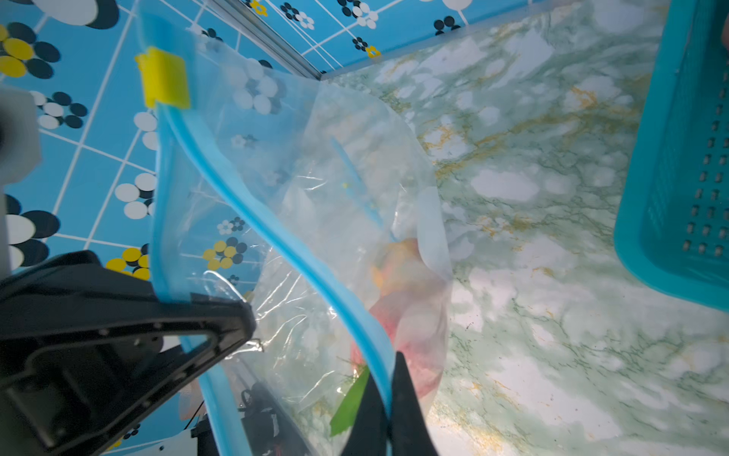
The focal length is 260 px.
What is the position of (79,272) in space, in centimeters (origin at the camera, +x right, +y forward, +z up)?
(-13.0, 11.1, -2.0)

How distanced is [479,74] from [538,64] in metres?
0.08

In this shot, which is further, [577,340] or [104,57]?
[104,57]

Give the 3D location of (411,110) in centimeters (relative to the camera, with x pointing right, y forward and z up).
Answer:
(6.0, 46.8, 19.4)

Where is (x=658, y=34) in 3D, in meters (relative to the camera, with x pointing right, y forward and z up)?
(0.306, 0.278, 0.194)

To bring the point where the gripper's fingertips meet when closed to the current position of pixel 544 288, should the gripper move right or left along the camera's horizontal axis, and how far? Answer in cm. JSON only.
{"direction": "right", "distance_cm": 18.3}

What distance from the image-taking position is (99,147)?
0.48m

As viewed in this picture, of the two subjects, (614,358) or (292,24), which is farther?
(292,24)

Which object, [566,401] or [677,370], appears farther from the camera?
[566,401]

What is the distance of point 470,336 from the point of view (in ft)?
1.04

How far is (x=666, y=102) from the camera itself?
18.1 centimetres

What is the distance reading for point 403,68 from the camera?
0.51 m

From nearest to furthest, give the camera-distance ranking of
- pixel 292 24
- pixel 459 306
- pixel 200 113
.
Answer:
1. pixel 200 113
2. pixel 459 306
3. pixel 292 24

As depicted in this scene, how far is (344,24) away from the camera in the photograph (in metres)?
0.53

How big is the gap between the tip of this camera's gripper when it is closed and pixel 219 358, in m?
0.08

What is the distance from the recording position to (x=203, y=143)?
0.276 ft

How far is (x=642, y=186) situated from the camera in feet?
0.59

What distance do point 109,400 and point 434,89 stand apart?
0.49 m

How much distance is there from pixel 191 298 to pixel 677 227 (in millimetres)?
374

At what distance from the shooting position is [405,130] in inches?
17.57

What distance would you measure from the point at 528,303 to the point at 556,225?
0.09 meters

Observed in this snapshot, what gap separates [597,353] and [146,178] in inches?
30.69

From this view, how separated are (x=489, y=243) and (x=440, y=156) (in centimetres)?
15.1

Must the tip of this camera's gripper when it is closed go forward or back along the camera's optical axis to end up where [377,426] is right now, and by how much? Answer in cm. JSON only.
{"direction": "back", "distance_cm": 3.4}

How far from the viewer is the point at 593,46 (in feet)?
1.03

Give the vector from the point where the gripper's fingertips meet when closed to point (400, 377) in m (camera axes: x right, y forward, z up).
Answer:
(0.006, -0.017, 0.006)

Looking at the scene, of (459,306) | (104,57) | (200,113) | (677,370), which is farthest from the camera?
(104,57)
